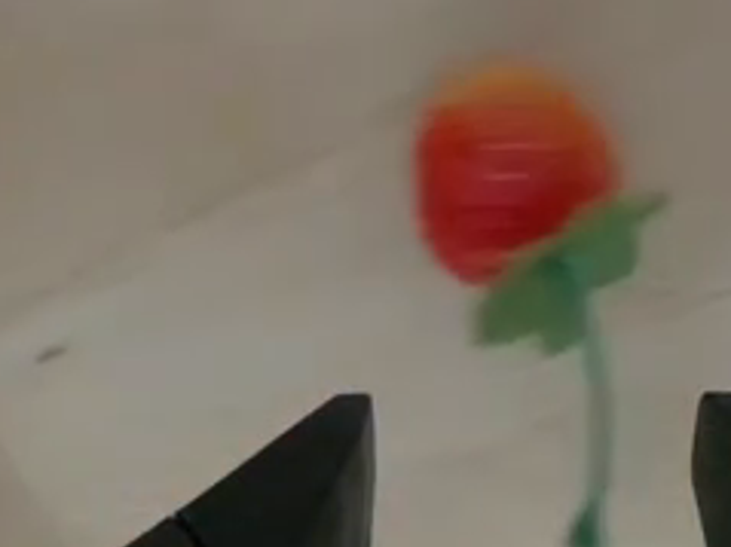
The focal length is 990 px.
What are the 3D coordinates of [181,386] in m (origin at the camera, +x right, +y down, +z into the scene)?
(-0.026, 0.016, 0.146)

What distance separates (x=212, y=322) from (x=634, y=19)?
7.0 centimetres

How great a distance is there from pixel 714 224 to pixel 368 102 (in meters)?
0.048

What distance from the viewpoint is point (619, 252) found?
5.12 inches

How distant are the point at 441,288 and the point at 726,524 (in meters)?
0.057

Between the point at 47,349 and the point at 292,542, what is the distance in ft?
0.276

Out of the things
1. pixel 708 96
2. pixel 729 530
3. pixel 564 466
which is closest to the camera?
pixel 729 530

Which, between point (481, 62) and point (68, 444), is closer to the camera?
point (481, 62)

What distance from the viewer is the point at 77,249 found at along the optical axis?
0.139 metres

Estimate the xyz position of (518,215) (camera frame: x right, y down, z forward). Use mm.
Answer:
(20, -8, 128)

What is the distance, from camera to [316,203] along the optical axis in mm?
133

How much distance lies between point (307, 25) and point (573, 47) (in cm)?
3.3

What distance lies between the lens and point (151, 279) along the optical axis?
0.140 meters

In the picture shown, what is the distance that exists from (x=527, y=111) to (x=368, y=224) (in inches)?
1.02

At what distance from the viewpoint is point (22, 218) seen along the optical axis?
13.9 cm

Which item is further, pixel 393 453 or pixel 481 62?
pixel 393 453

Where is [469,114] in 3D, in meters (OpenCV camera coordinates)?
(0.013, -0.020, 0.124)

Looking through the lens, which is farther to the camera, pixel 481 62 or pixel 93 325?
pixel 93 325

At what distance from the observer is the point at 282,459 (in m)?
0.085

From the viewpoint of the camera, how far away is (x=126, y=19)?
0.415 feet

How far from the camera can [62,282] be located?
0.142m

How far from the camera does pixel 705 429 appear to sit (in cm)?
9.4

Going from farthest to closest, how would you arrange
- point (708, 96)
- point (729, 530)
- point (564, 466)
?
point (564, 466) → point (708, 96) → point (729, 530)
